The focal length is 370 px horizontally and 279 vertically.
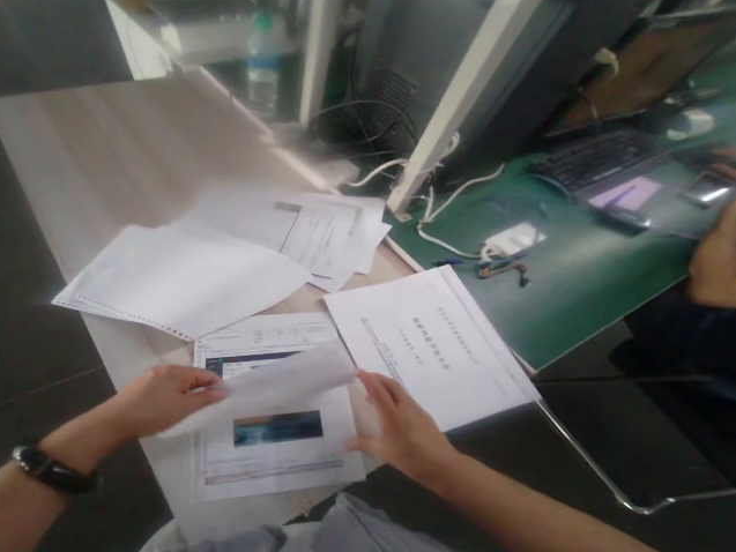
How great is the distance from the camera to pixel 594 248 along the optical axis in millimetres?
795

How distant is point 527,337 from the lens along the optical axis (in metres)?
0.628

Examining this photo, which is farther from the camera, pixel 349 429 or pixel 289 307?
pixel 289 307

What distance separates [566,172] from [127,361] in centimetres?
99.8

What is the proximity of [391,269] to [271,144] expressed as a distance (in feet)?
1.389

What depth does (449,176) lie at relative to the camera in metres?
0.717

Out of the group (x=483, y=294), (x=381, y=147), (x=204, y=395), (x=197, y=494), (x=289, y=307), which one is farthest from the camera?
(x=381, y=147)

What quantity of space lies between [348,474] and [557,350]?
1.346 feet

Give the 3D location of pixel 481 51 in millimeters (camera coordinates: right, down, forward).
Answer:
(121, -327, 423)

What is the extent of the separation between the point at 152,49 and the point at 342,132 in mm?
725

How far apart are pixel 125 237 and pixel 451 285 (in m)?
0.568

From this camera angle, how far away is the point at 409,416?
39.2cm

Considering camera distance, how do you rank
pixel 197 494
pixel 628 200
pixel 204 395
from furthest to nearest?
pixel 628 200
pixel 197 494
pixel 204 395

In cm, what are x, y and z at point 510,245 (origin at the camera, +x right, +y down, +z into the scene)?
(25.5, -7.3, 71.6)

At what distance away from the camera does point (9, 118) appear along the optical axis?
67.5 cm

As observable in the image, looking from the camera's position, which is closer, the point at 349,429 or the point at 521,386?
the point at 349,429

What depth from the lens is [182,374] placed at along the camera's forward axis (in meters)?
0.315

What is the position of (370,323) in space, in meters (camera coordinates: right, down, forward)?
(0.001, 0.101, 0.590)

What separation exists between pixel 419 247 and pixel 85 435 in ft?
1.911

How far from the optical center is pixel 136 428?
265 mm

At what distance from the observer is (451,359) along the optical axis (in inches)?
23.18

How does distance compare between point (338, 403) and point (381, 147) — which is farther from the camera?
point (381, 147)

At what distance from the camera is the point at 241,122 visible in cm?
77.1
